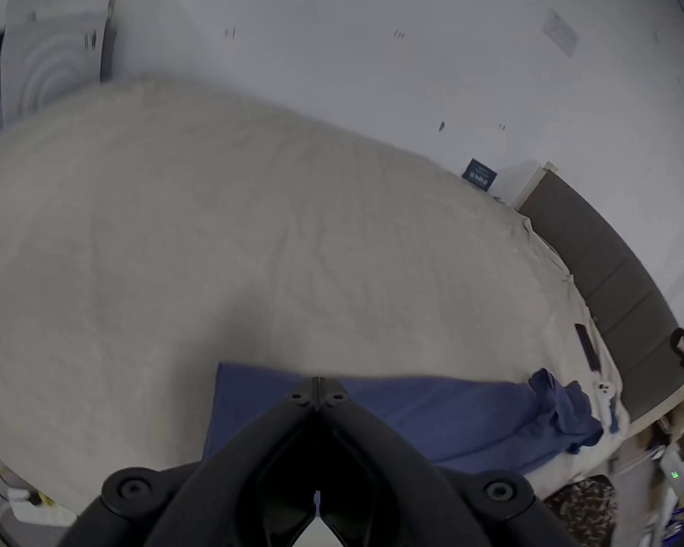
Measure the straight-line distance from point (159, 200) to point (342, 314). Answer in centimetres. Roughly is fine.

about 30 cm

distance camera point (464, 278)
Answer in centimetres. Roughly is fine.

about 50 cm

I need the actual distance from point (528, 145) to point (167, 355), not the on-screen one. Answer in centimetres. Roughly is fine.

about 155 cm

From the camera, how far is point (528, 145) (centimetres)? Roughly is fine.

about 103 cm

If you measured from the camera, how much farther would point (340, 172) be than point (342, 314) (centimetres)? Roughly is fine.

about 27 cm

